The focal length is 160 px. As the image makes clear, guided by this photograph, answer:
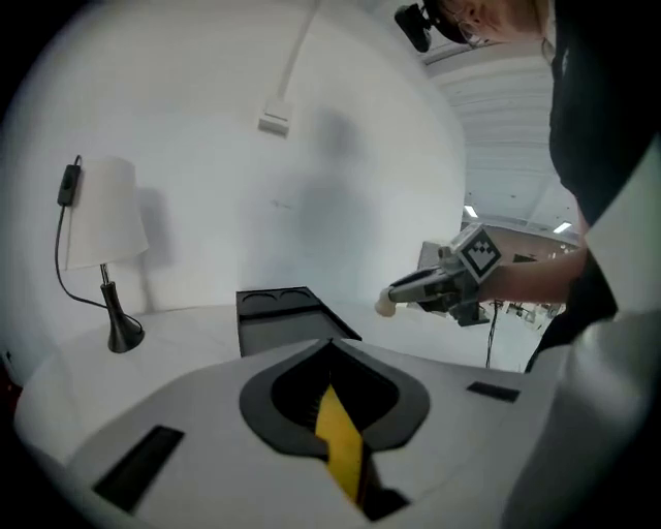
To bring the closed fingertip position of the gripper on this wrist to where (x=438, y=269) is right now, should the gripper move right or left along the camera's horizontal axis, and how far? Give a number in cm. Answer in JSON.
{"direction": "right", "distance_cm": 18.7}

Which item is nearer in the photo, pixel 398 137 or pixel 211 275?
pixel 211 275

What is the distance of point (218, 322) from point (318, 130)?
67.1 centimetres

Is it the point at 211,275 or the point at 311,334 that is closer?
the point at 311,334

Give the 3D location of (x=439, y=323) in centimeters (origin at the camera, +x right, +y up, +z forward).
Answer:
(41.4, -23.0, 49.1)

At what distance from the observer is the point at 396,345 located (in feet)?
1.219

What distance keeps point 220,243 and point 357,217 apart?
0.505m

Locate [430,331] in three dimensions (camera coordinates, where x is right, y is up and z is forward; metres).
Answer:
(0.339, -0.230, 0.444)

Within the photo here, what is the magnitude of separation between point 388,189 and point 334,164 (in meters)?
0.322

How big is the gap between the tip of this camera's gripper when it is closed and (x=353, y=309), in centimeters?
45.5

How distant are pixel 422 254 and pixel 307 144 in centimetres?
96.5

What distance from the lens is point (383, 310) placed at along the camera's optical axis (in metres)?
0.270

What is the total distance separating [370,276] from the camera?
76.0 cm

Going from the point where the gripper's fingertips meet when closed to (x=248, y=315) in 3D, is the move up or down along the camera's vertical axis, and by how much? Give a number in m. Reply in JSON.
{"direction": "down", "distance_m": 0.056}

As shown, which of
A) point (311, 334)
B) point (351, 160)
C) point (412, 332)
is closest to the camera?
point (311, 334)

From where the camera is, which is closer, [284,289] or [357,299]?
[284,289]

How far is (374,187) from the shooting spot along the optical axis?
63.4 centimetres

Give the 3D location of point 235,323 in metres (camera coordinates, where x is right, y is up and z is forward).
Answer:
(-0.244, -0.161, 0.358)

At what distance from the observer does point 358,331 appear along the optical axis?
0.420 meters

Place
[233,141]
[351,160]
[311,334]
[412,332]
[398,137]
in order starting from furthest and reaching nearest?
[398,137] → [351,160] → [412,332] → [233,141] → [311,334]

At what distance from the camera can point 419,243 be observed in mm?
966

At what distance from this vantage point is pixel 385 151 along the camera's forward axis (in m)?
0.617

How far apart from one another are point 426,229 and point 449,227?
57.6 centimetres

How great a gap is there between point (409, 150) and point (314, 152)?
0.615 meters

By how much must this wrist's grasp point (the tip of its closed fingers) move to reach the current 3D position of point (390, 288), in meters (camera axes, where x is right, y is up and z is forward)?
(0.102, 0.007, 0.153)

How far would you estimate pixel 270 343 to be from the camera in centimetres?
24.7

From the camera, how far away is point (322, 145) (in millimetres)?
464
